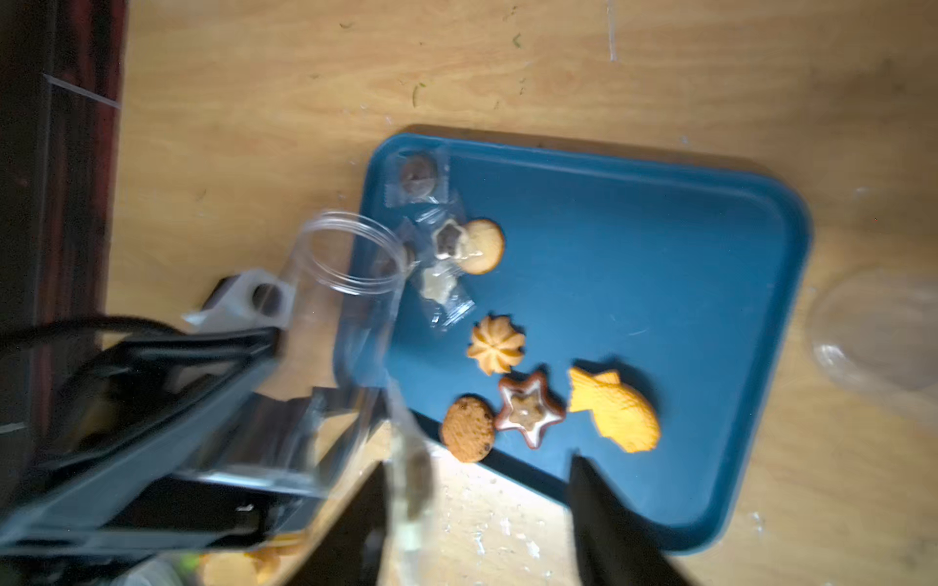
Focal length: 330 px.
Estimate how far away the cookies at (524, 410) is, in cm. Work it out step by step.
Real size ≈ 5.0 cm
Endpoints: (494, 426), (555, 395)
Apparent size = √((555 - 494)² + (426 - 395)²) = 68 px
Distance = focal length · real size / apparent size = 330 · 5.0 / 68 = 24.3 cm
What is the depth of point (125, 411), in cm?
11.6
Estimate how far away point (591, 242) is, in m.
0.228
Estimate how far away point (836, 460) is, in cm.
18.3
